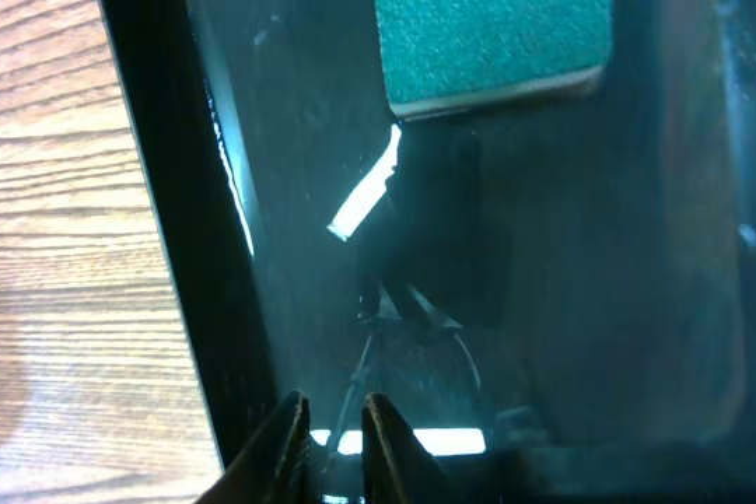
**pointing line of jaws within 4 centimetres of the green sponge
True or false?**
False.

**The green sponge — depth? Round it. Write numbers in words.**
Twelve centimetres.

